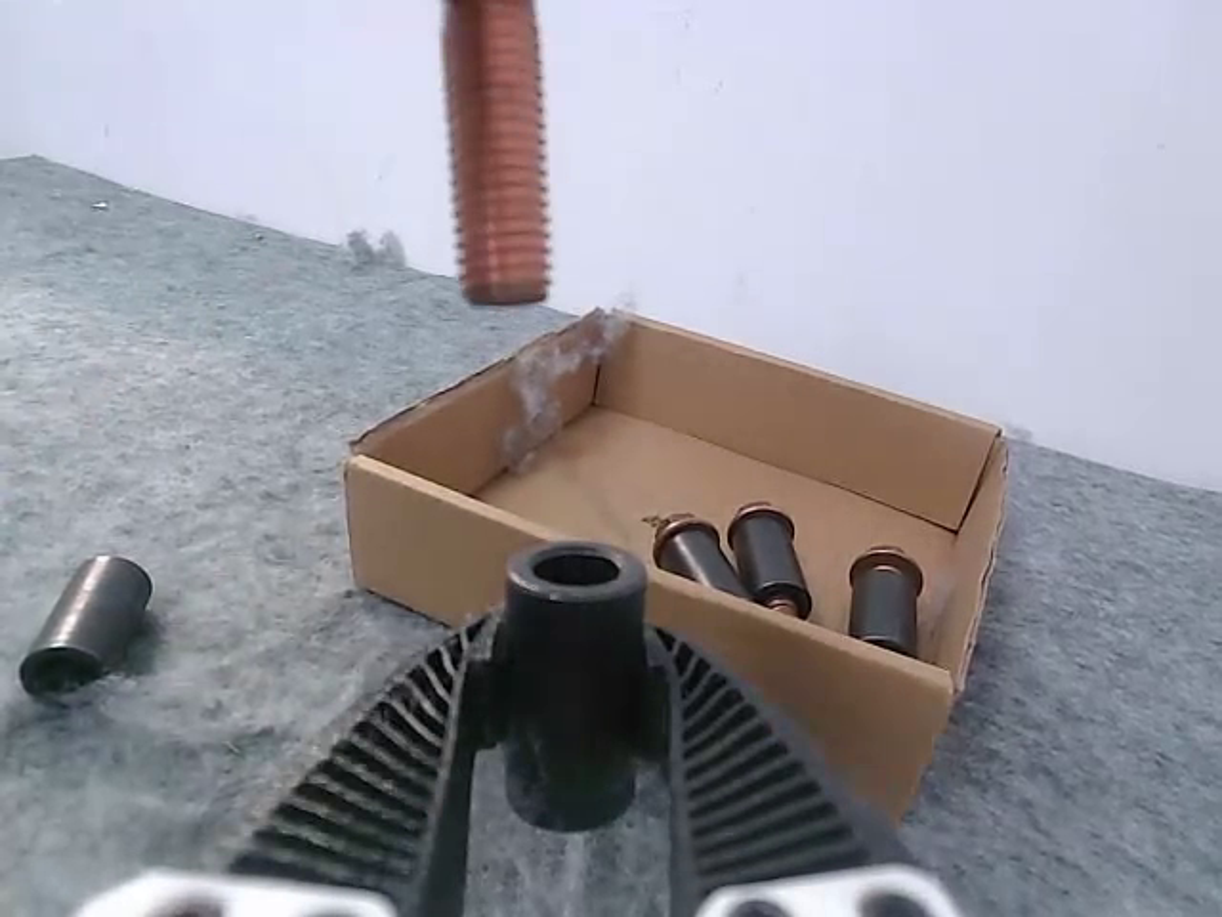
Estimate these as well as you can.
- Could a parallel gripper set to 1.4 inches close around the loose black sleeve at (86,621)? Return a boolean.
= True
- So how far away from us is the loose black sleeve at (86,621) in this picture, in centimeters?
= 22
